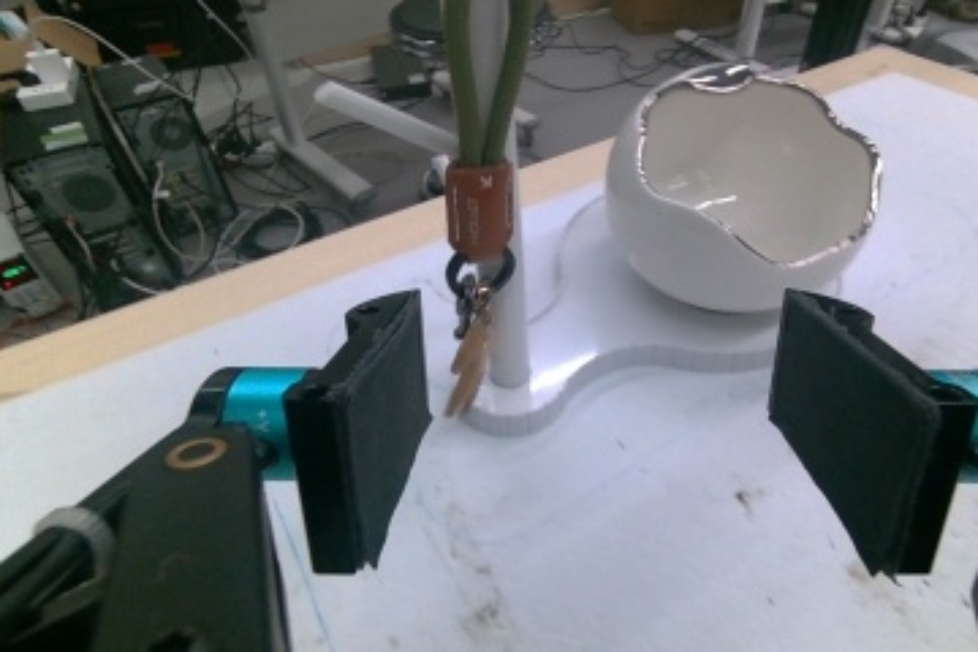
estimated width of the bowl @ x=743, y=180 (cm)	12.4
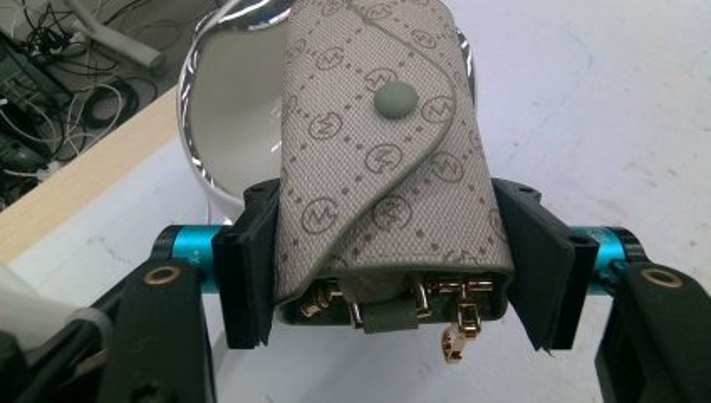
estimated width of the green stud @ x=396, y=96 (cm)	1.1
